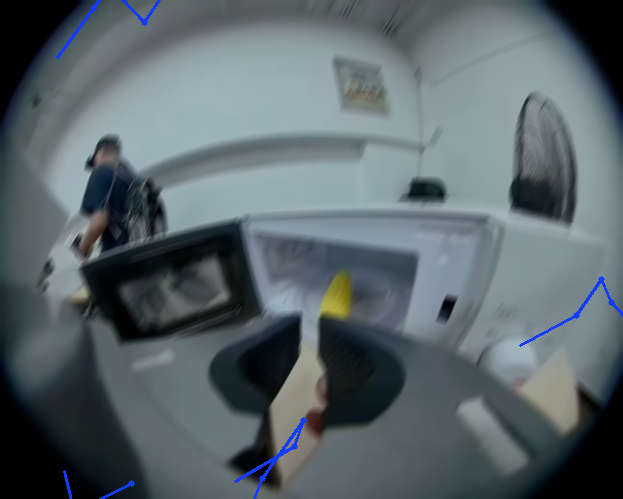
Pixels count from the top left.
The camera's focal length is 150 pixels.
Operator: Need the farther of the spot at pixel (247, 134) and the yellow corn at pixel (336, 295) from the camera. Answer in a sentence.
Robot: Given the spot at pixel (247, 134) and the yellow corn at pixel (336, 295), the farther one from the lens is the spot at pixel (247, 134).
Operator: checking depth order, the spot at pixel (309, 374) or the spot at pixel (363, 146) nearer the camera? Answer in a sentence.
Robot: Looking at the spot at pixel (309, 374) and the spot at pixel (363, 146), the camera sits closer to the spot at pixel (309, 374).
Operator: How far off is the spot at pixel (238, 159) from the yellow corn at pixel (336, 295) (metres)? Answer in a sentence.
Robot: distance from the yellow corn at pixel (336, 295) to the spot at pixel (238, 159) is roughly 1.145 metres
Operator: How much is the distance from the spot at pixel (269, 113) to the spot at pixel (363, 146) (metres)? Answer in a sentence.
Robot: The distance from the spot at pixel (269, 113) to the spot at pixel (363, 146) is 0.743 metres.
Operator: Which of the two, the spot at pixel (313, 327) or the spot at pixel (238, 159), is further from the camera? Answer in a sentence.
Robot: Of the spot at pixel (313, 327) and the spot at pixel (238, 159), the more remote from the camera is the spot at pixel (238, 159).
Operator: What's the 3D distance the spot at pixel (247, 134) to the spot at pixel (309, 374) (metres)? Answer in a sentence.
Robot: The estimated distance from the spot at pixel (309, 374) to the spot at pixel (247, 134) is 1.169 metres.
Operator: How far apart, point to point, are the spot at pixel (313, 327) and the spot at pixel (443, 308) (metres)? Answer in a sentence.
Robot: The direct distance between the spot at pixel (313, 327) and the spot at pixel (443, 308) works out to 0.219 metres.
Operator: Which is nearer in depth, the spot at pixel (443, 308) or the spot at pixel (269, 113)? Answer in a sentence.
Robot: Comparing the spot at pixel (443, 308) with the spot at pixel (269, 113), the nearer to the camera is the spot at pixel (443, 308).
